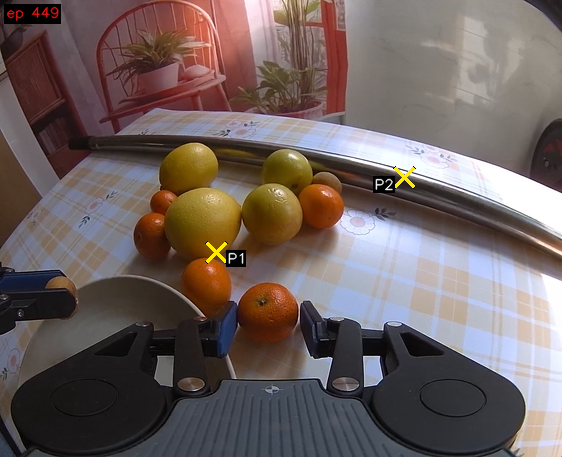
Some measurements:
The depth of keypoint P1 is 19.4 centimetres.
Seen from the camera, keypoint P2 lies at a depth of 21.3 centimetres.
